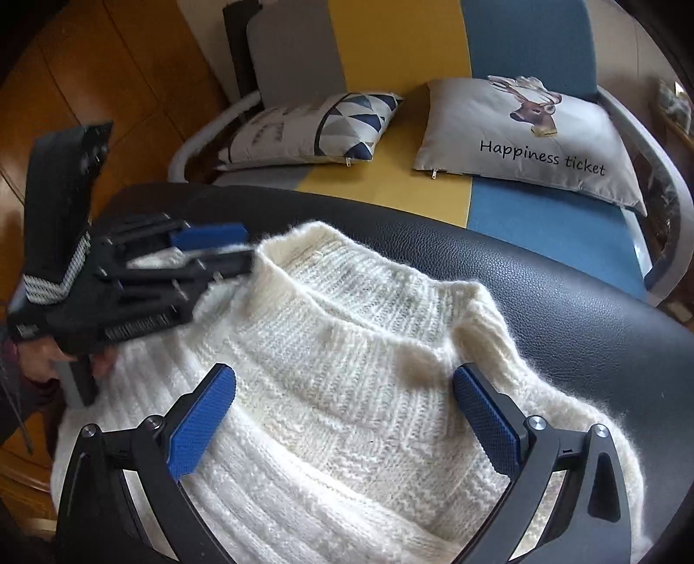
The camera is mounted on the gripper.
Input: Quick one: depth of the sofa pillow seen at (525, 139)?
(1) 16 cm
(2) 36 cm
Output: 2
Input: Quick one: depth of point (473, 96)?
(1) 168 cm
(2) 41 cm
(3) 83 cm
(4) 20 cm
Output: 2
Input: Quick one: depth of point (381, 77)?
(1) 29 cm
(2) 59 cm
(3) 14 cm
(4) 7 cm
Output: 2
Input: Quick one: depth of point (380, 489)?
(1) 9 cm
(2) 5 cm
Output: 1
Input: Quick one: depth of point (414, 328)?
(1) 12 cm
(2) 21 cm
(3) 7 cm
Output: 1
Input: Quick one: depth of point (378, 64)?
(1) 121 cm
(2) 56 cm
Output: 2
